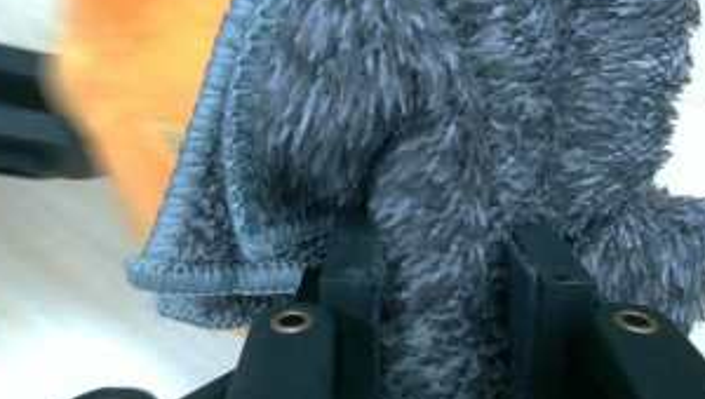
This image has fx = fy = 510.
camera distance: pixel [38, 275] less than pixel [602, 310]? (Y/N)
N
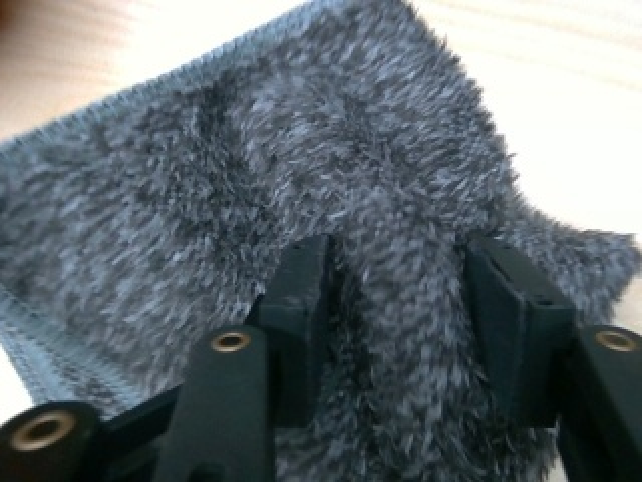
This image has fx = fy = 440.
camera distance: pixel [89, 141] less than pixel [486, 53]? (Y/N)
Y
